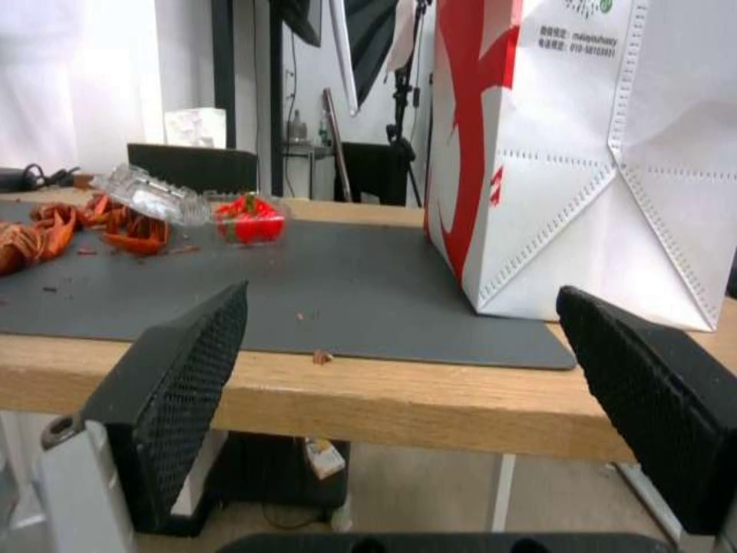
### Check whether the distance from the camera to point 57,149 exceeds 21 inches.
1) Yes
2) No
1)

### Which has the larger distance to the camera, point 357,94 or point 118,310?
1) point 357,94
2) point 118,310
1)

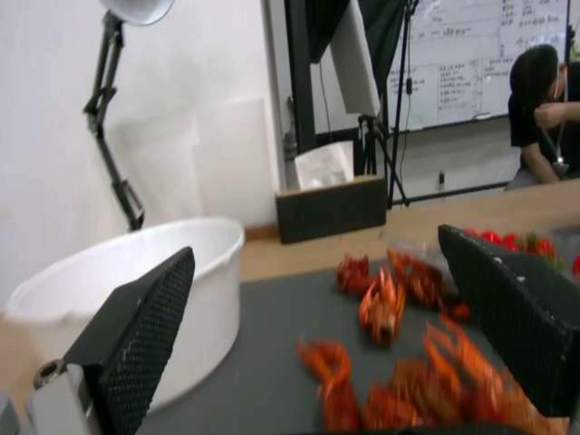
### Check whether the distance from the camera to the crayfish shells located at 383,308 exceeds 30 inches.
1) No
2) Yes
1)

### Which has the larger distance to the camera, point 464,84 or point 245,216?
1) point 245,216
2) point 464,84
2)

